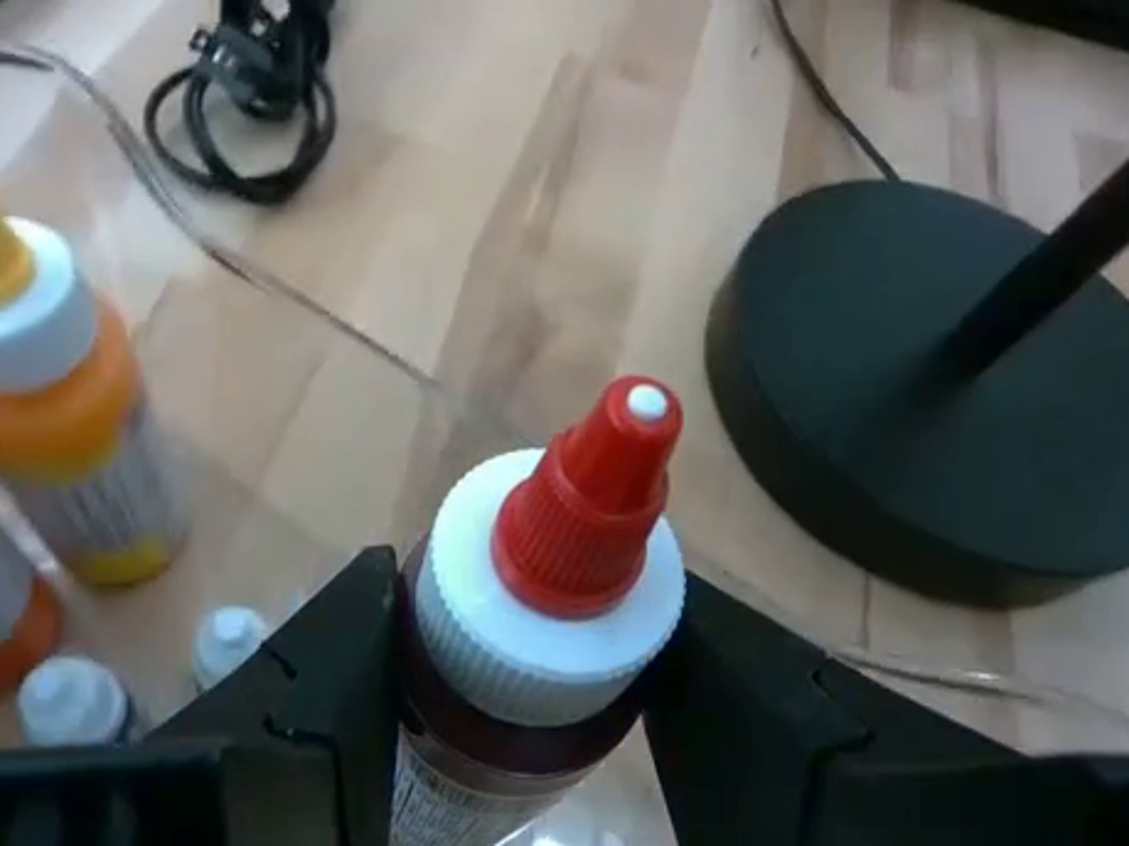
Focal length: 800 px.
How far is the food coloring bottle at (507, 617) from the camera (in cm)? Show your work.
Actual size ≈ 2.9 cm
Edge pixels: (401, 613), (674, 625)
Apparent size = √((674 - 401)² + (625 - 613)²) = 273 px
Distance from the camera = focal length · actual size / apparent size = 800 · 2.9 / 273 = 8.5 cm
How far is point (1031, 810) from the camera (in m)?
0.042
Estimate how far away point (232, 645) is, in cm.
15.5
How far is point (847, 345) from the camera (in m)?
0.240
